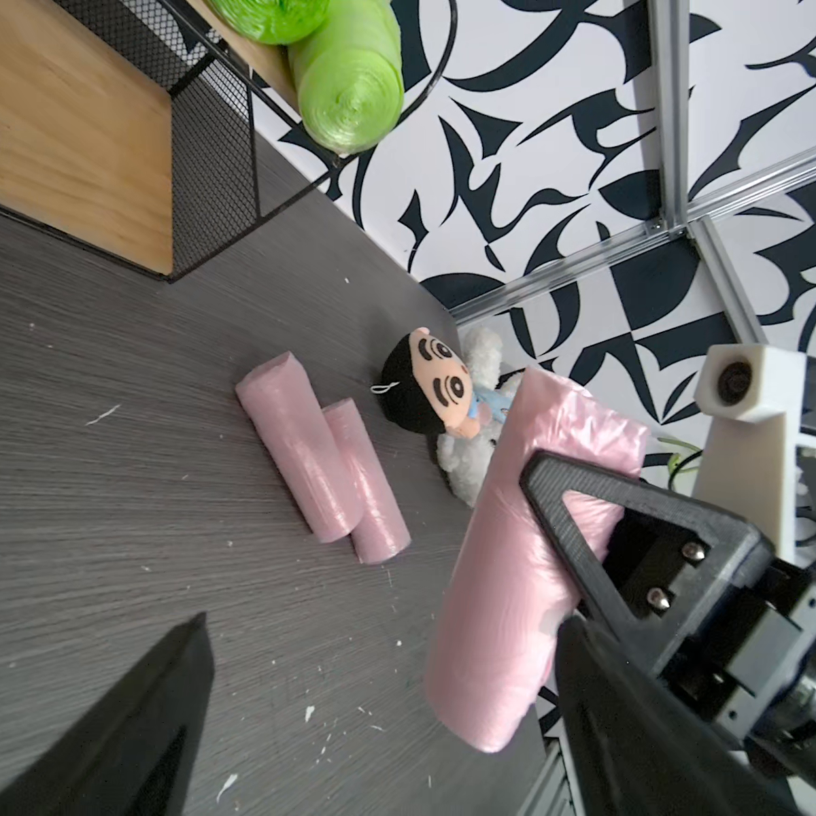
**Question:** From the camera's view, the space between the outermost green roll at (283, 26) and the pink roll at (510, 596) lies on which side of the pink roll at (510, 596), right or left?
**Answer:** left

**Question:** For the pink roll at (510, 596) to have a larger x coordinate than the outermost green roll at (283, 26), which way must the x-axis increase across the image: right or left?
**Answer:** right

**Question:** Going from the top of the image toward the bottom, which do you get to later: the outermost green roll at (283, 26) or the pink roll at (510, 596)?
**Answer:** the pink roll

